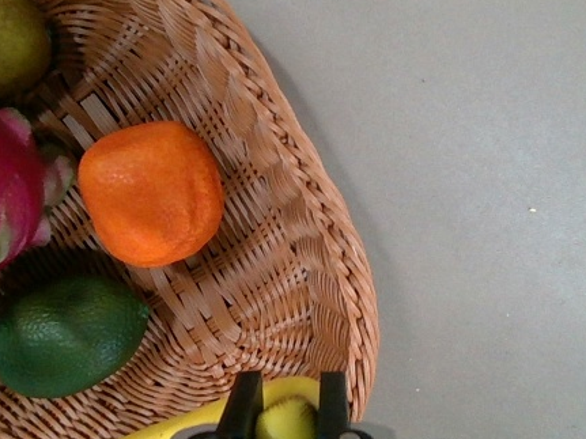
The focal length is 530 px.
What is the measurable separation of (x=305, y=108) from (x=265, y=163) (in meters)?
0.045

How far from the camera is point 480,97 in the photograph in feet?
0.962

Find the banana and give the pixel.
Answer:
(184, 427)

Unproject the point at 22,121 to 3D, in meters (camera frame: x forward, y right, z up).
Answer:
(0.276, -0.138, 0.050)

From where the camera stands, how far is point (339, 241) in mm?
254

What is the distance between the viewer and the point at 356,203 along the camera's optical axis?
314 mm

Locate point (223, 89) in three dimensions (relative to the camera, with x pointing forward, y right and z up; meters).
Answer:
(0.282, -0.037, 0.070)

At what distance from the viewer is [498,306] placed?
1.040 feet

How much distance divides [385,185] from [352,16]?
98 mm

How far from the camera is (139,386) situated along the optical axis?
0.339m

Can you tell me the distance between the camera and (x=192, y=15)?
24.1cm

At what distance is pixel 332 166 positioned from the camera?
1.022 feet

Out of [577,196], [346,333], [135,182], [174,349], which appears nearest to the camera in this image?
[135,182]

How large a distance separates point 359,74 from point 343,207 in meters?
0.091

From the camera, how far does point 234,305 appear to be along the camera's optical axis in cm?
32.4

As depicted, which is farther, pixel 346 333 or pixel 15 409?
pixel 15 409

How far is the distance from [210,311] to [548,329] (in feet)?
0.685

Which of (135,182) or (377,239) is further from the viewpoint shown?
(377,239)
